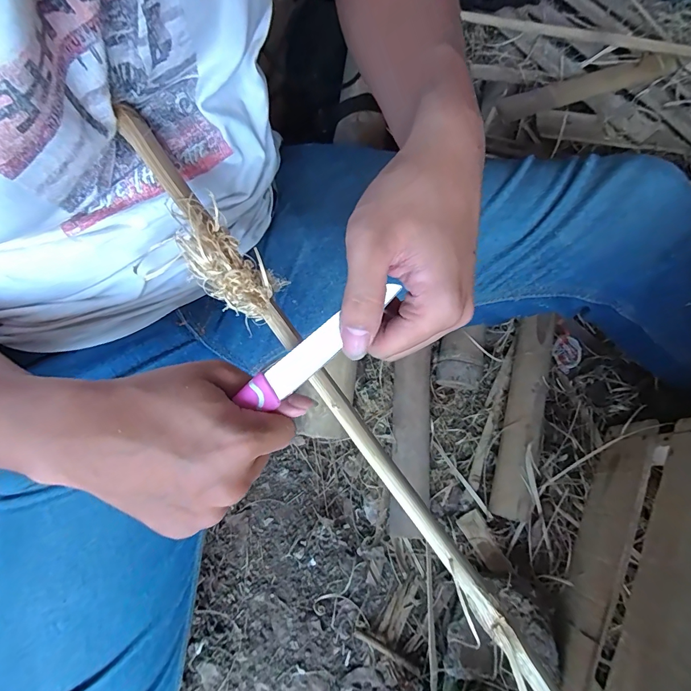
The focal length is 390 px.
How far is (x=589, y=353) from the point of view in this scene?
50.4 cm

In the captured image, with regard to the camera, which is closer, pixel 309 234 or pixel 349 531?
pixel 309 234

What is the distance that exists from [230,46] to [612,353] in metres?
0.533

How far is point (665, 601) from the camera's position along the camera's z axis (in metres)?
0.292

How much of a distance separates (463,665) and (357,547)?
0.152m

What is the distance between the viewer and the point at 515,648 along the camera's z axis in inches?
8.01

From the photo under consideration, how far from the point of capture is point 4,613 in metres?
0.299

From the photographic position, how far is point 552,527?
1.484 feet

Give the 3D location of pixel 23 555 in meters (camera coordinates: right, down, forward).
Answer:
(-0.250, 0.163, 0.300)

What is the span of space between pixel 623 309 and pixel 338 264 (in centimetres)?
27.0

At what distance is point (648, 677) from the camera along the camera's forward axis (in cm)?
28.0

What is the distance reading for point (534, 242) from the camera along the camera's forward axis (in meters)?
0.328

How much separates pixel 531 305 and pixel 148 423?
328 millimetres

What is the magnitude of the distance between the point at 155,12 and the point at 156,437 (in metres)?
0.215

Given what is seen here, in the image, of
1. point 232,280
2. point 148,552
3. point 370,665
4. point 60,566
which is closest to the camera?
point 232,280

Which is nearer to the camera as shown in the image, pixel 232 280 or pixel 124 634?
pixel 232 280

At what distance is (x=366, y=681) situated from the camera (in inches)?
16.83

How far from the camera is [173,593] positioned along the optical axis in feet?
1.148

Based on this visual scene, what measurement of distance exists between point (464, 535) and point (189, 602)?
0.306 meters

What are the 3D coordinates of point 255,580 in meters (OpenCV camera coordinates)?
(-0.110, 0.286, 0.469)

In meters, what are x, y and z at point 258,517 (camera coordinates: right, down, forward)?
(-0.109, 0.216, 0.485)

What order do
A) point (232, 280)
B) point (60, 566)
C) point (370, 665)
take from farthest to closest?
point (370, 665) > point (60, 566) > point (232, 280)

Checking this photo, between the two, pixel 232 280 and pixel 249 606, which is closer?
pixel 232 280
